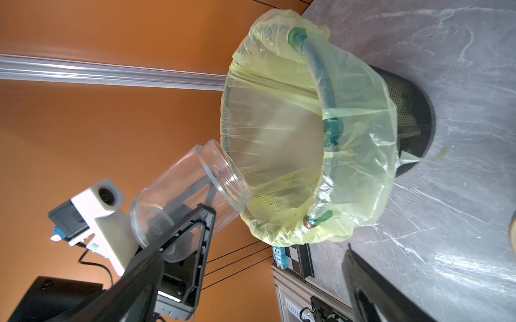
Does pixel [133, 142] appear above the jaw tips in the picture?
yes

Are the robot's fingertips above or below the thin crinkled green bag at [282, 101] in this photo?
below

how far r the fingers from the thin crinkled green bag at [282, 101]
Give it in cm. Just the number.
26.8

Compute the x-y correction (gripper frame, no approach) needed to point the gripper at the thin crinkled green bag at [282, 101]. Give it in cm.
4.9 right and 2.8 up

